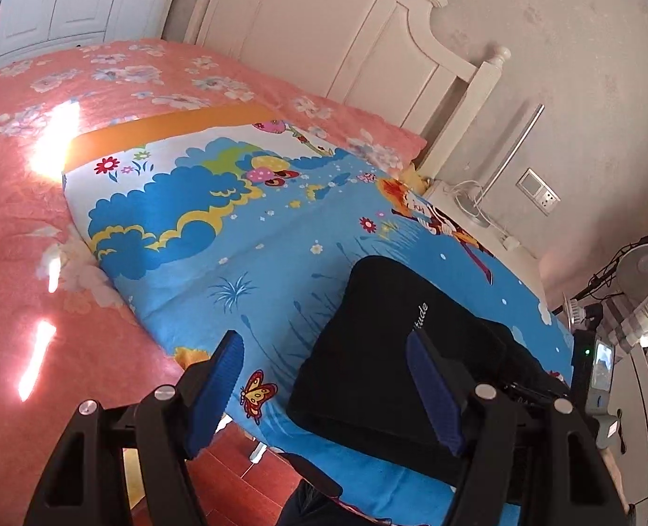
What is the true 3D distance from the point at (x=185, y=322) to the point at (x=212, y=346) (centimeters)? Around 3.7cm.
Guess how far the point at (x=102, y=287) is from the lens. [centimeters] That's 22.9cm.
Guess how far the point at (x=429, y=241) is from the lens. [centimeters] Maybe 52.1cm.
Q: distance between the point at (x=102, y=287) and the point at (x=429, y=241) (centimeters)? About 51.7cm, straight-line.
